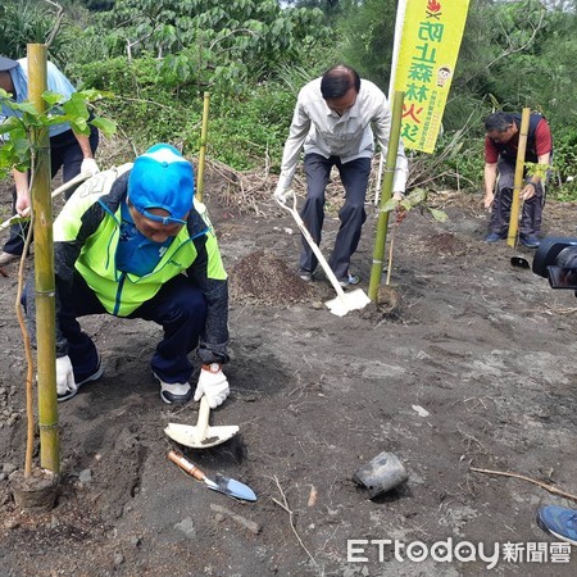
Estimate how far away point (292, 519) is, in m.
2.201
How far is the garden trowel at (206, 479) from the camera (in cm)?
228.1
